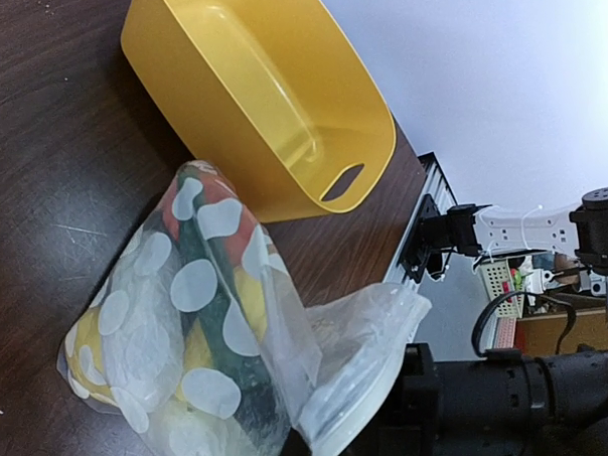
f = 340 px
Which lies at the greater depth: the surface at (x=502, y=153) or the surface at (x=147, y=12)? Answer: surface at (x=502, y=153)
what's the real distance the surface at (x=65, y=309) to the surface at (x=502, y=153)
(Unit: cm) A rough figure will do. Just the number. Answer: 79
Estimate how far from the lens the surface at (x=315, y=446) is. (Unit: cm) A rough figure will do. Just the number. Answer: 7
